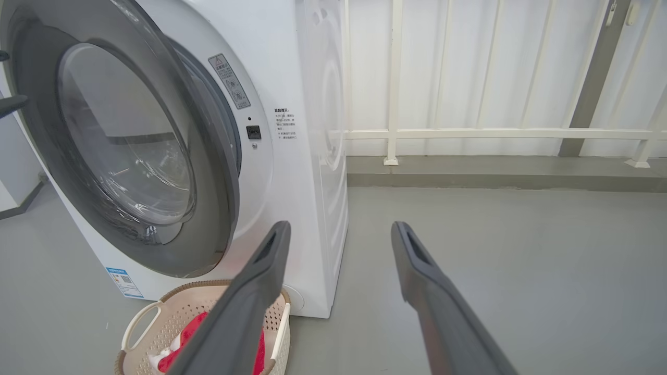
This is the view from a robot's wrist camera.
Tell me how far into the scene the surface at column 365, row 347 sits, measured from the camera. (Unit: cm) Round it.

52 cm

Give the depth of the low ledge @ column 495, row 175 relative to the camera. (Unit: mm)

1039 mm

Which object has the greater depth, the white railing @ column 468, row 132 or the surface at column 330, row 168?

the white railing @ column 468, row 132

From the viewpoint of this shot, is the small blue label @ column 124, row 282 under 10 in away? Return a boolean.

false

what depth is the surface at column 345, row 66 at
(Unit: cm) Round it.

109 cm

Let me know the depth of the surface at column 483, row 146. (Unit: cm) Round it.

120 cm

